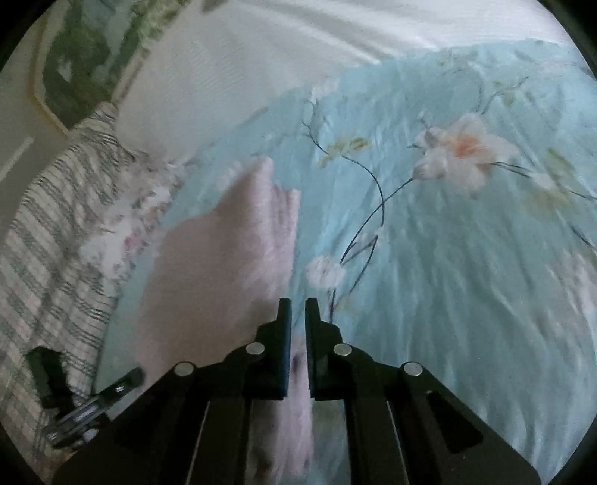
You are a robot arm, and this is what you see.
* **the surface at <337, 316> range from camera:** 6.4 inches
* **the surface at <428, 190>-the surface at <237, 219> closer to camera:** The surface at <428, 190>
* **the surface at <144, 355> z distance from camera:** 7.8 inches
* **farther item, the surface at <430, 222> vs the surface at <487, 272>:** The surface at <430, 222>
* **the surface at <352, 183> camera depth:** 9.1 inches
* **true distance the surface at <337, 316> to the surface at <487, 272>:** 4.3 inches
